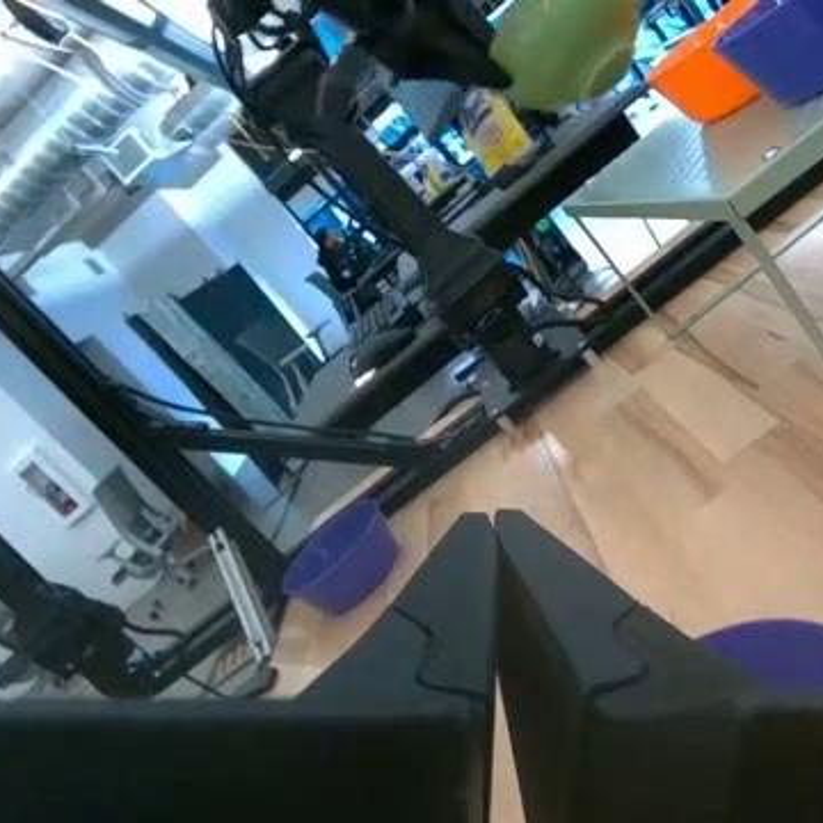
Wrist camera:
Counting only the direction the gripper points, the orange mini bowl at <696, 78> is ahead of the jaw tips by 40.7 centimeters.
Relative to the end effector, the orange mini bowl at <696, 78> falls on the right.
